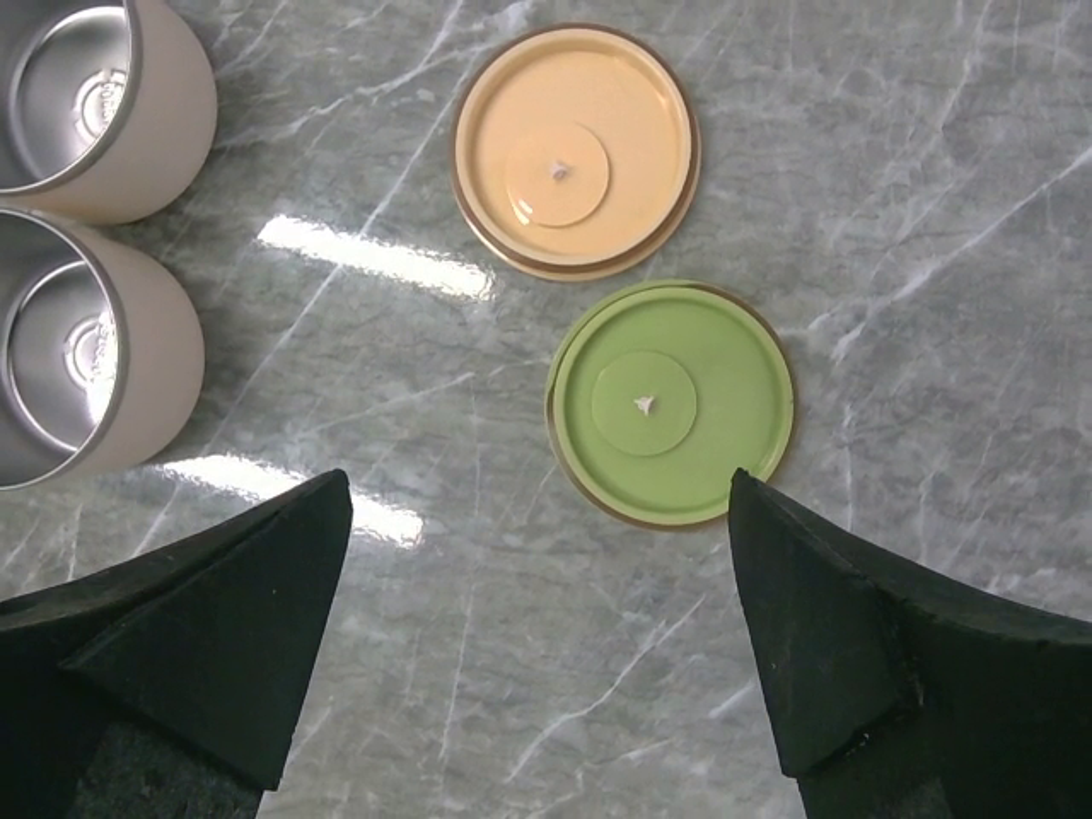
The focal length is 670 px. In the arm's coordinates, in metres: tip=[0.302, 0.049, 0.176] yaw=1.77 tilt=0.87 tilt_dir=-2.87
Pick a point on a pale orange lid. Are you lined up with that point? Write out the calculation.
Pale orange lid: at (577, 140)
Going straight down, the gripper lands at: (584, 443)
Offset right in the image ≈ -0.002 m
Offset up in the image ≈ 0.136 m
Image right, in the arm's axes = (cos(yaw), sin(yaw)) = (cos(1.77), sin(1.77)) = (-0.198, 0.980)
Image up, in the arm's axes = (-sin(yaw), cos(yaw)) = (-0.980, -0.198)
Move = offset right × image right + offset up × image up = -0.002 × (-0.198, 0.980) + 0.136 × (-0.980, -0.198) = (-0.133, -0.029) m
Goal = tip + move = (0.302, 0.049) + (-0.133, -0.029) = (0.169, 0.020) m
Length of the move = √((-0.133)² + (-0.029)²) = 0.136 m
Lined up (within 0.02 m)? 0.136 ≥ 0.02, so no
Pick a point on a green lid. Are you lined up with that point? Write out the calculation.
Green lid: at (669, 396)
Going straight down, the gripper lands at: (584, 443)
Offset right in the image ≈ 0.039 m
Offset up in the image ≈ 0.021 m
Image right, in the arm's axes = (cos(yaw), sin(yaw)) = (cos(1.77), sin(1.77)) = (-0.198, 0.980)
Image up, in the arm's axes = (-sin(yaw), cos(yaw)) = (-0.980, -0.198)
Move = offset right × image right + offset up × image up = 0.039 × (-0.198, 0.980) + 0.021 × (-0.980, -0.198) = (-0.028, 0.034) m
Goal = tip + move = (0.302, 0.049) + (-0.028, 0.034) = (0.274, 0.083) m
Length of the move = √((-0.028)² + 0.034²) = 0.044 m
Lined up (within 0.02 m)? 0.044 ≥ 0.02, so no
